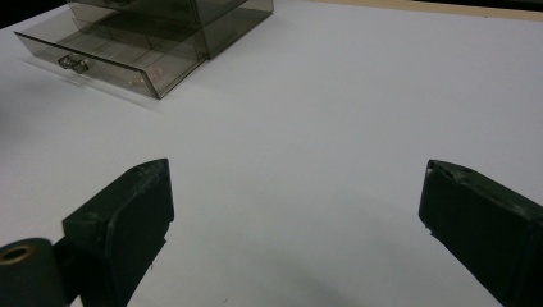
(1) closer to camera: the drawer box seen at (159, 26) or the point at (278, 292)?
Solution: Looks like the point at (278, 292).
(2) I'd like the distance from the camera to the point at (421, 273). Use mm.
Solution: It's roughly 131 millimeters from the lens.
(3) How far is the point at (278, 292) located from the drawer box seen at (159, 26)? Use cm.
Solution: I get 28.1 centimeters.
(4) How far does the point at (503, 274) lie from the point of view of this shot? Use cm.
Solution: It's 6.6 centimeters away.
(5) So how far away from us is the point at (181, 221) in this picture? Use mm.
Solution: About 163 millimeters.
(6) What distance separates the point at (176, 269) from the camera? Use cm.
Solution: The depth is 14.4 centimeters.
